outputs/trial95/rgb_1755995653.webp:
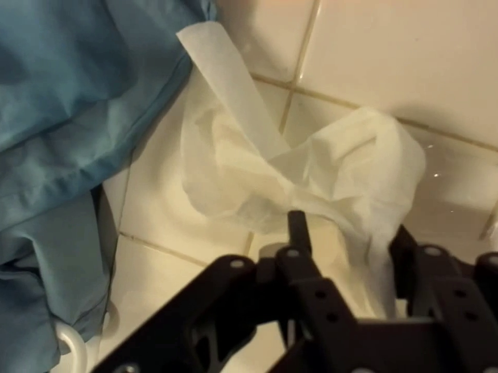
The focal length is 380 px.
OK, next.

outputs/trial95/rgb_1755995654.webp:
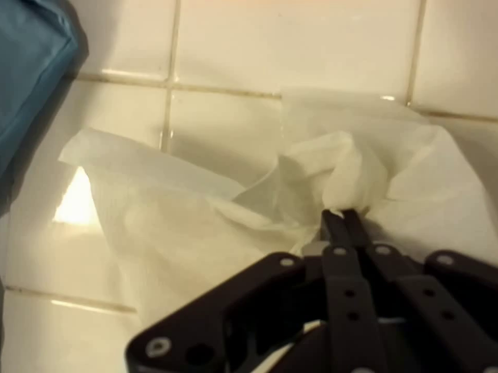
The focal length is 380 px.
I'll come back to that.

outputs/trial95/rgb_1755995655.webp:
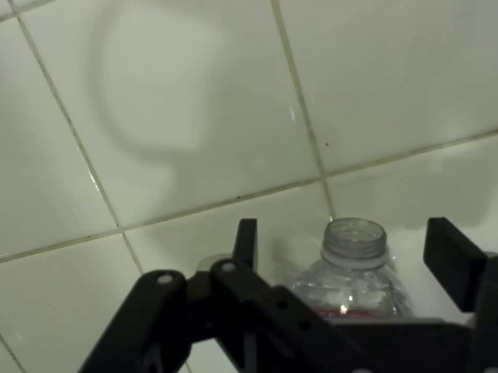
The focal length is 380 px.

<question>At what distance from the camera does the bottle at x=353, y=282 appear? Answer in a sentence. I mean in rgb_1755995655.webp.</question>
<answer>The bottle at x=353, y=282 sits about 16.1 cm away.</answer>
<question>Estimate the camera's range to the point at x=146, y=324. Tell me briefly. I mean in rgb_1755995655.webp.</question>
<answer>Depth: 9.5 cm.</answer>
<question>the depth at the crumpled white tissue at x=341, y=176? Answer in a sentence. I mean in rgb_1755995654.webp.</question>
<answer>It's roughly 15.5 cm from the lens.</answer>
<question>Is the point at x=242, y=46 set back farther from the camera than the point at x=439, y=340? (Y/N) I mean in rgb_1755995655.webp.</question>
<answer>Y</answer>
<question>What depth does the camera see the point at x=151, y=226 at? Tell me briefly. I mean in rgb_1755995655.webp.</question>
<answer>Estimated at 20.6 cm.</answer>
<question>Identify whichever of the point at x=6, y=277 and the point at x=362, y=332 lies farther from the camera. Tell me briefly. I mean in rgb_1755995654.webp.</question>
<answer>Looks like the point at x=6, y=277.</answer>
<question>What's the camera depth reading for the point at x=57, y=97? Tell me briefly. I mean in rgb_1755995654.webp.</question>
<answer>Estimated at 19.8 cm.</answer>
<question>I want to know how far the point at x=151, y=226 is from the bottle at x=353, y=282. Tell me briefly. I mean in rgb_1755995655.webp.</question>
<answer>approx 10.9 cm</answer>
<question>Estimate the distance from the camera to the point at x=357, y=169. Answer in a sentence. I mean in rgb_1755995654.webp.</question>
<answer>I'd say 15.2 cm.</answer>
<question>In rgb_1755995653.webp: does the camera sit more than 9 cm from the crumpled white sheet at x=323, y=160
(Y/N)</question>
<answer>Y</answer>
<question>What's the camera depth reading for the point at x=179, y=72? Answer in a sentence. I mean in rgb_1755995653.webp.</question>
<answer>It's roughly 18.7 cm from the lens.</answer>
